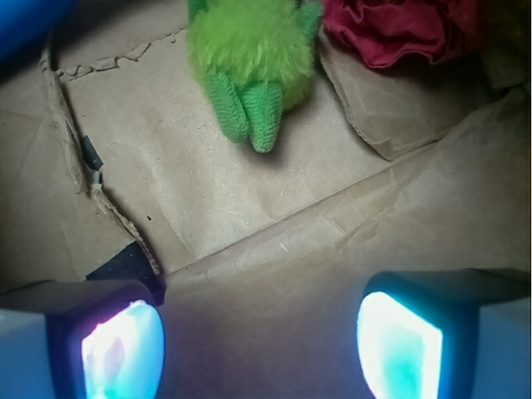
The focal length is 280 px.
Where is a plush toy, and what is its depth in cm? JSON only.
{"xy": [249, 63], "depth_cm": 8.4}
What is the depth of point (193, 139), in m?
0.109
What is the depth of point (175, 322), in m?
0.103
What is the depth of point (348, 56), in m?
0.103
